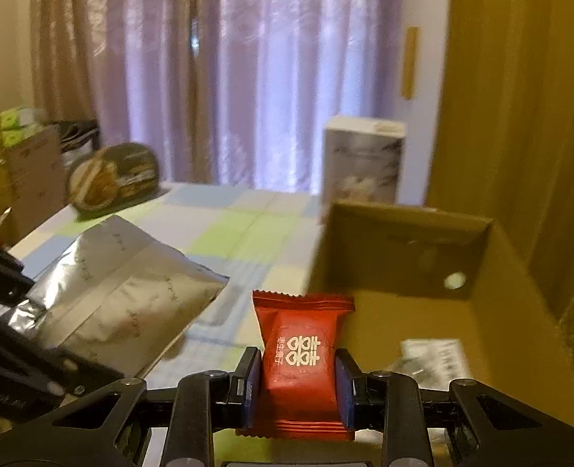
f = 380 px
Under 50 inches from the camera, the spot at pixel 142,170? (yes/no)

Yes

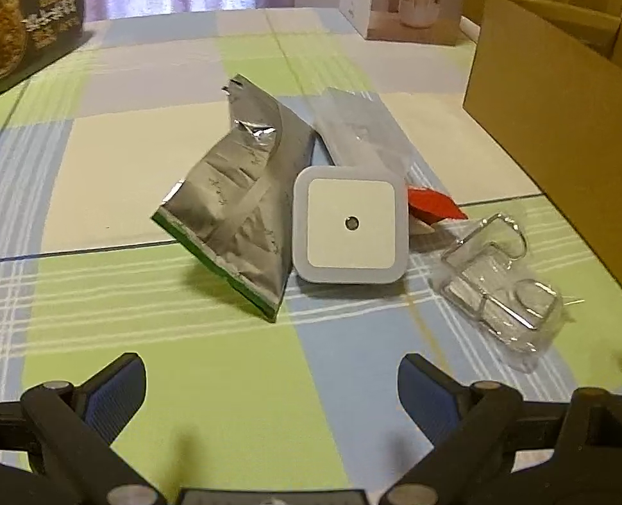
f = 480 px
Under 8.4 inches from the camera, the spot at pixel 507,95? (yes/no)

No

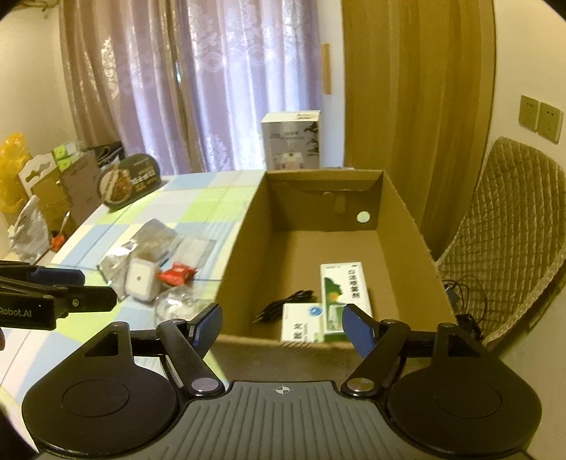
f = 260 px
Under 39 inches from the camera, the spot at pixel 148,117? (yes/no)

No

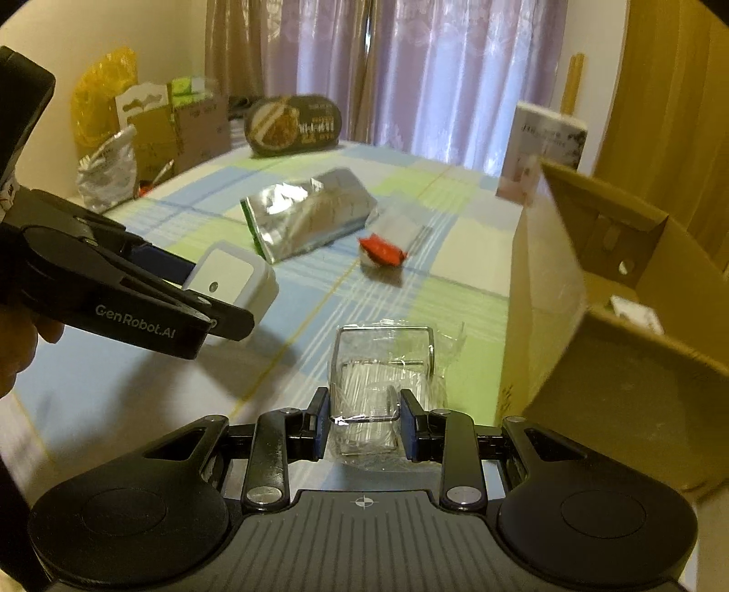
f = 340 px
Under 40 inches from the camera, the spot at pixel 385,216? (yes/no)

Yes

